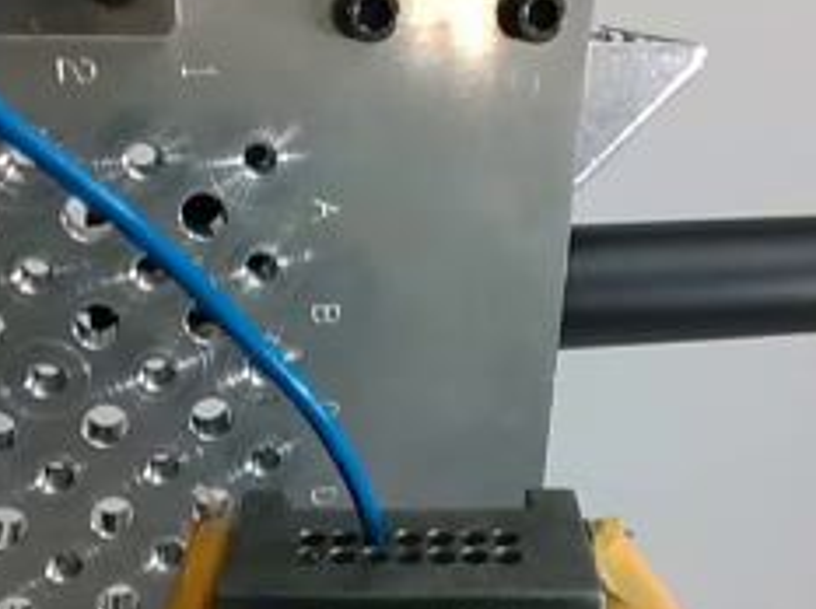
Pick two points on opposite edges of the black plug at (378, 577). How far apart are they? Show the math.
Real size ≈ 4.0 cm
Opposite edges: (218, 577), (597, 577)
Size in the image = 597 - 218 = 379 px
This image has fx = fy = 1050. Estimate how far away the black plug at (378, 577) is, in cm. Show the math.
Distance from the camera = focal length * real size / size in the image = 1050 * 4.0 / 379 = 11.1 cm
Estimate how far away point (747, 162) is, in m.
0.269
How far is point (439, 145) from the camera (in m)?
0.195
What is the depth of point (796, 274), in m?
0.259
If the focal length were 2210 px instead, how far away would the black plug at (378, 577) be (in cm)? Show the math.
Distance from the camera = focal length * real size / size in the image = 2210 * 4.0 / 379 = 23.3 cm
